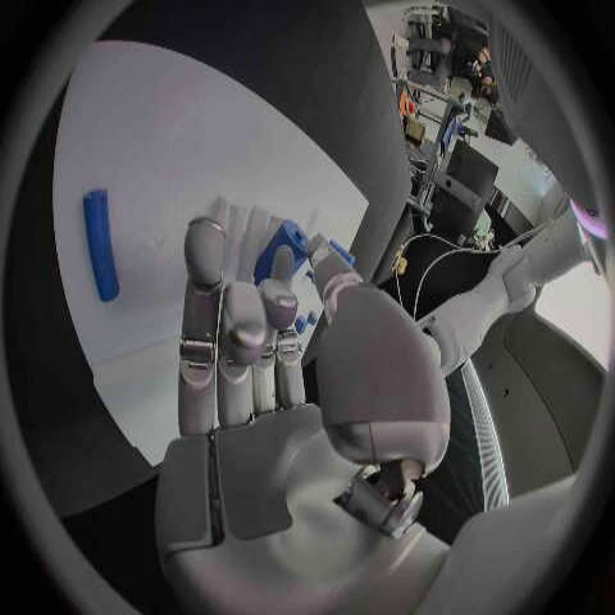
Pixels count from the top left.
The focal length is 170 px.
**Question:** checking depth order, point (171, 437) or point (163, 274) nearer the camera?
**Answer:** point (163, 274)

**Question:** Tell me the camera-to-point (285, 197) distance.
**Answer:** 5.9 inches

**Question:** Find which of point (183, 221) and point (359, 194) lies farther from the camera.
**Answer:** point (359, 194)

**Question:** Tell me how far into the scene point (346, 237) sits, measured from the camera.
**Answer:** 11.3 inches

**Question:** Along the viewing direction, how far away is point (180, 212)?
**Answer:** 3.5 inches

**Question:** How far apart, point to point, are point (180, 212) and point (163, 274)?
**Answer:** 1.5 inches

